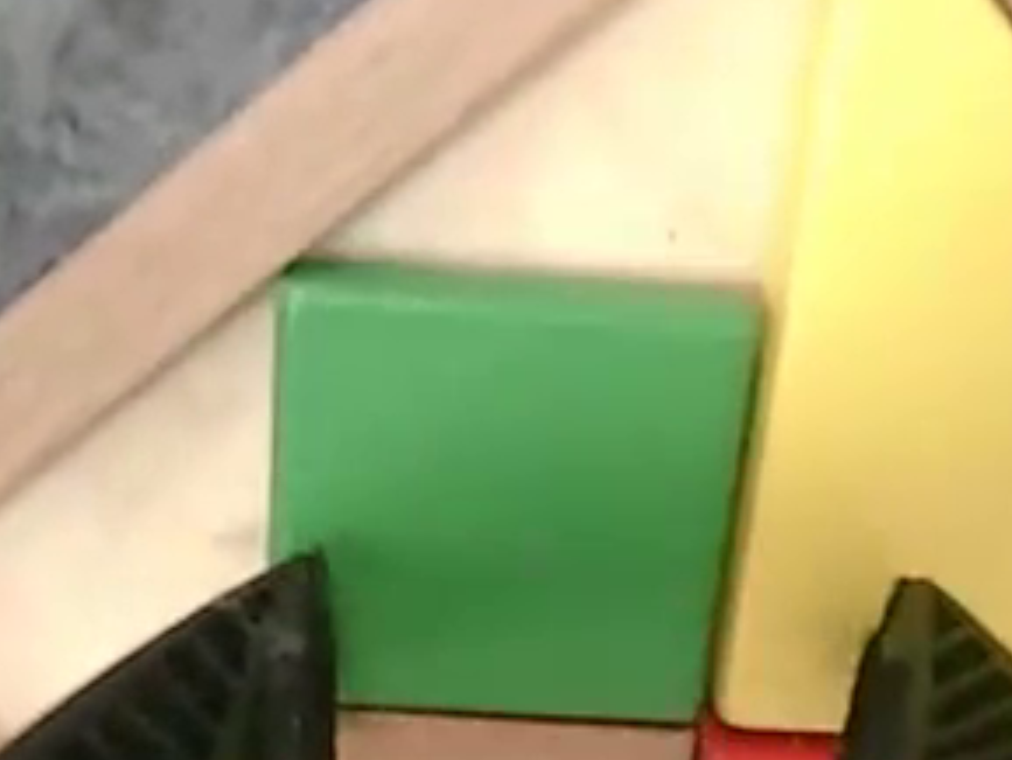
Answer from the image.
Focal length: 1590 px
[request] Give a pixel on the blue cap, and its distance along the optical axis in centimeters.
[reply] This image doesn't seem to have a blue cap in it.
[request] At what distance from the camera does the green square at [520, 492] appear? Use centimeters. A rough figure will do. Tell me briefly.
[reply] About 13 centimetres.
